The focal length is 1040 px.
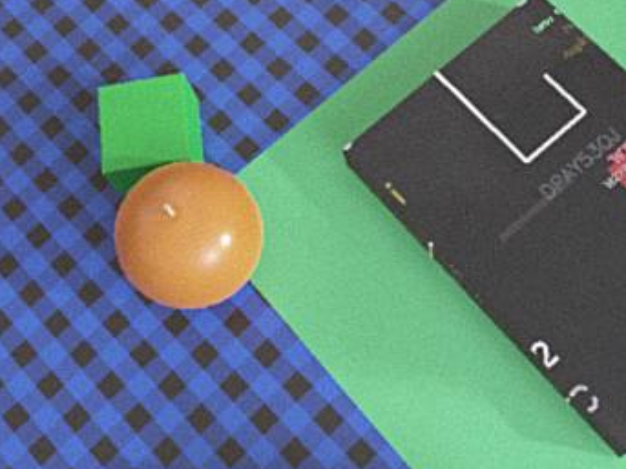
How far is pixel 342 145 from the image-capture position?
1.879 feet

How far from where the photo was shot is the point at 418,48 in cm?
58.4

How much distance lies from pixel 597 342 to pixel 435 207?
103 millimetres

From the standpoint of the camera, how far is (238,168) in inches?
22.72

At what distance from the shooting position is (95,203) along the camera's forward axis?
1.910 feet

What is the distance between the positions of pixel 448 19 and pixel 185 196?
194mm

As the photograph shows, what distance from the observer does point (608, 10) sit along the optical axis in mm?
576

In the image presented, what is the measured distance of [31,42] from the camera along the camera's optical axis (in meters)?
0.619

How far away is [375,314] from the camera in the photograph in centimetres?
54.2

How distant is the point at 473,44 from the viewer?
0.556m

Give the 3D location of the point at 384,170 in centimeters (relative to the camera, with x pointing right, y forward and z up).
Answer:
(3.7, 54.1, 3.3)

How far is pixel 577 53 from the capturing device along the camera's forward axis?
54.6cm

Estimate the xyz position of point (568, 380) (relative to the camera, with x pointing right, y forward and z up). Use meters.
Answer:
(0.121, 0.498, -0.069)

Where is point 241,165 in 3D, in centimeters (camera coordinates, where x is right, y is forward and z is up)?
(-4.0, 57.7, 3.9)
